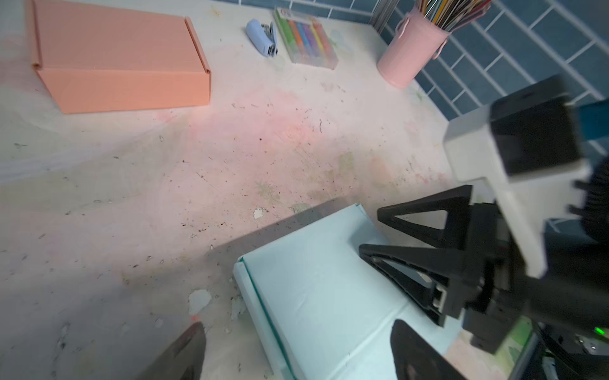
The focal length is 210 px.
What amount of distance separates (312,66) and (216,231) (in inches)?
14.42

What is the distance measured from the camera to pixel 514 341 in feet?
0.991

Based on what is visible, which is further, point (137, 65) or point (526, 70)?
point (526, 70)

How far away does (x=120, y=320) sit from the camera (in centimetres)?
17.1

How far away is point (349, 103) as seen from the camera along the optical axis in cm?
41.3

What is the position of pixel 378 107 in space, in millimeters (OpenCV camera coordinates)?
(172, -195, 445)

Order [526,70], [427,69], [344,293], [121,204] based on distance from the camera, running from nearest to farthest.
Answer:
[344,293], [121,204], [526,70], [427,69]

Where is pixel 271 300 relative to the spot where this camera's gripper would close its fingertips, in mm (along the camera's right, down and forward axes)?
(-19, 16, 72)

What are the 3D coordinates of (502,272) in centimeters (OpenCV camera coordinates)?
(12.5, 3.6, 12.9)

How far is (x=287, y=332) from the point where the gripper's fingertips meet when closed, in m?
0.069

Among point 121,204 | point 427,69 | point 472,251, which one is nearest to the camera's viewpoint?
point 472,251

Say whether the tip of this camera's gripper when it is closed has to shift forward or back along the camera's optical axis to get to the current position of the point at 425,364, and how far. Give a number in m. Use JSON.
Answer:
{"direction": "back", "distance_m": 0.026}

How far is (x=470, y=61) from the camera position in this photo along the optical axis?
0.518 meters

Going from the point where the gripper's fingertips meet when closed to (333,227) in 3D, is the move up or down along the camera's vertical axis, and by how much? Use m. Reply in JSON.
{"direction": "up", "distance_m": 0.032}

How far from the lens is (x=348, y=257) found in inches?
7.87

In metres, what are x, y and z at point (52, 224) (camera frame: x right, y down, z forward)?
(-0.208, 0.013, 0.182)

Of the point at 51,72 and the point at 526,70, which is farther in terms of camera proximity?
the point at 526,70

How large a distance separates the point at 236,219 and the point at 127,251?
99 mm

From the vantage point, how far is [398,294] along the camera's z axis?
0.609 ft

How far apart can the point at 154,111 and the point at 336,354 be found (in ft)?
1.013

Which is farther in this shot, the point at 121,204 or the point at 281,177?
the point at 281,177

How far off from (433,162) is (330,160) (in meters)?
0.247

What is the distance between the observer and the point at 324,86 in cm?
40.8

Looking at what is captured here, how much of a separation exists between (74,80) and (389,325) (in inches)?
13.94

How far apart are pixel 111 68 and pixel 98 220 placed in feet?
0.469

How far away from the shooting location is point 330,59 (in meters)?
0.425

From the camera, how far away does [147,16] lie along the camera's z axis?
26.2 cm
